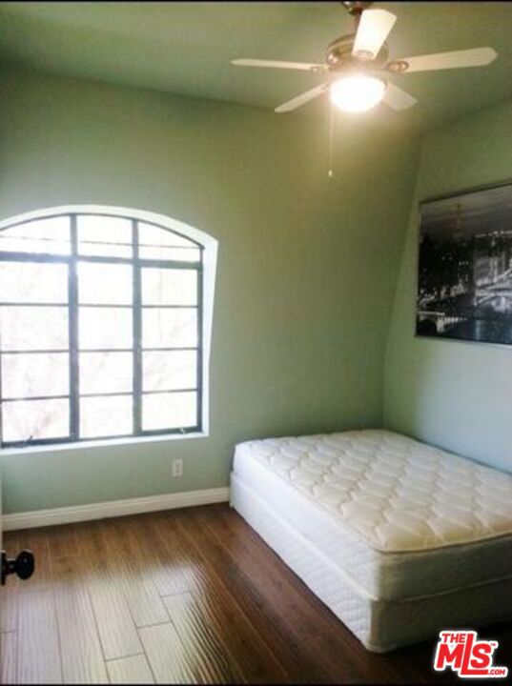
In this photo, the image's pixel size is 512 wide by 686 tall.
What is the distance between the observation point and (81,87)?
9.86ft

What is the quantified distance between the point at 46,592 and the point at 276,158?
2.90 meters

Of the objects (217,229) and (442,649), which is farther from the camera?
(217,229)

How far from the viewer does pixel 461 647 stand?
222cm

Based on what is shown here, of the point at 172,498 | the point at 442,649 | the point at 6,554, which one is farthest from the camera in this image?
the point at 172,498

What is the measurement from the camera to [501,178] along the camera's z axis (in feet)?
10.5

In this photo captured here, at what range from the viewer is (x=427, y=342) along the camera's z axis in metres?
3.82

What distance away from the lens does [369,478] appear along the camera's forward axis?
3.00 m

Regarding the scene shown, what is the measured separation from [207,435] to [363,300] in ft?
5.22

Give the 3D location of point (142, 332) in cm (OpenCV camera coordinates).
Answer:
(-79, -7, 363)

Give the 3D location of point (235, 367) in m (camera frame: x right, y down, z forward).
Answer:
(-0.14, 0.17, 3.72)

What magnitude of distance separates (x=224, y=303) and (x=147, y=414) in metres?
0.97

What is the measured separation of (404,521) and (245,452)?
54.3 inches

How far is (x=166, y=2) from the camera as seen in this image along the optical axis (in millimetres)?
1237

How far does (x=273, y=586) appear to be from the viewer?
272 cm

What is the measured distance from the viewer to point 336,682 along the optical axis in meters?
2.05

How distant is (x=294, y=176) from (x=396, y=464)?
203 centimetres

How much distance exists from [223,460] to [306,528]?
1.16 metres

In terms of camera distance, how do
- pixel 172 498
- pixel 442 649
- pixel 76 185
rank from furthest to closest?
pixel 172 498
pixel 76 185
pixel 442 649

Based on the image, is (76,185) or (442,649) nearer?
(442,649)

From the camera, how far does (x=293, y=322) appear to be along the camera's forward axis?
12.6 ft

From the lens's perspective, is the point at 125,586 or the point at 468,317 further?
the point at 468,317

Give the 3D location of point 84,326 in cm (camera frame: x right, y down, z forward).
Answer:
(-115, -11, 347)
